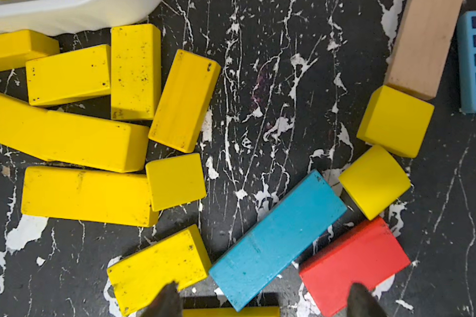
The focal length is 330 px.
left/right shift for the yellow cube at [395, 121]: 72 millimeters to the right
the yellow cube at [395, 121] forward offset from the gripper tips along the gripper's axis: 102 millimeters
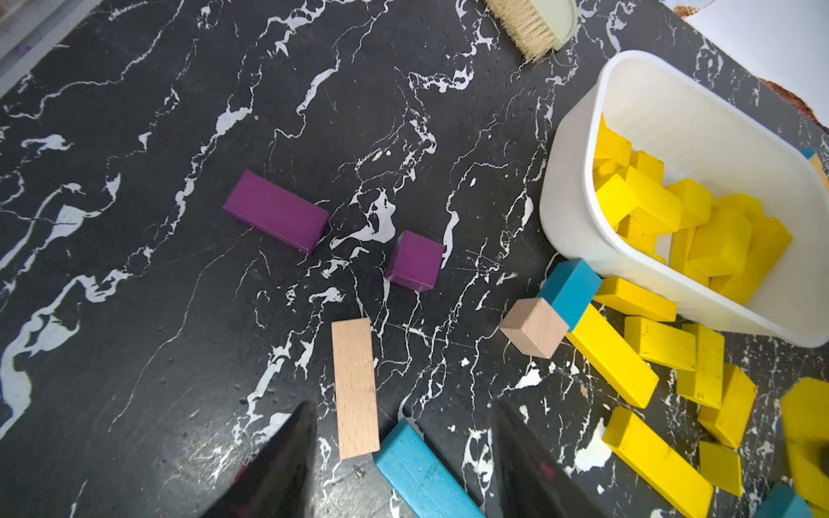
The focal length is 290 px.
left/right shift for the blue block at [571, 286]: 124 millimeters to the right
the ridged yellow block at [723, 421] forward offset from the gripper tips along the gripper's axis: 93 millimeters
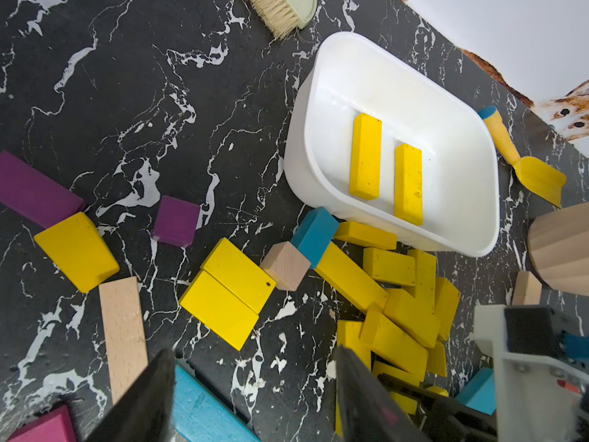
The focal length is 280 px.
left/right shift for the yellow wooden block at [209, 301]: 38 millimeters to the left
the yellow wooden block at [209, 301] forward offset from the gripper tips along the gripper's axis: 101 millimeters
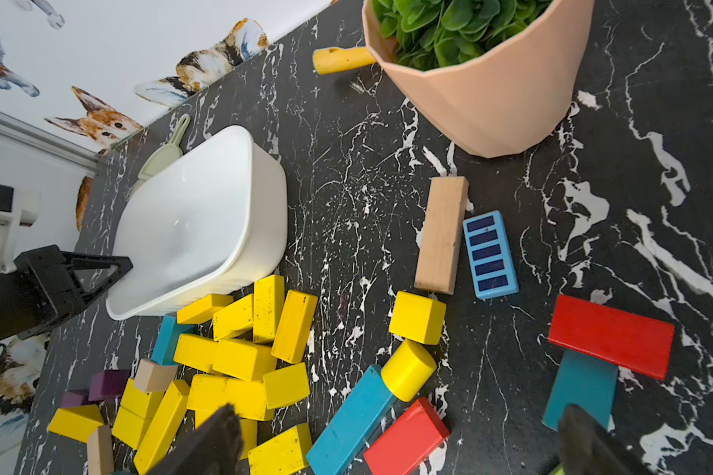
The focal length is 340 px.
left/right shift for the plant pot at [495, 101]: 54 millimeters to the right
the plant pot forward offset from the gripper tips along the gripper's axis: 144 millimeters
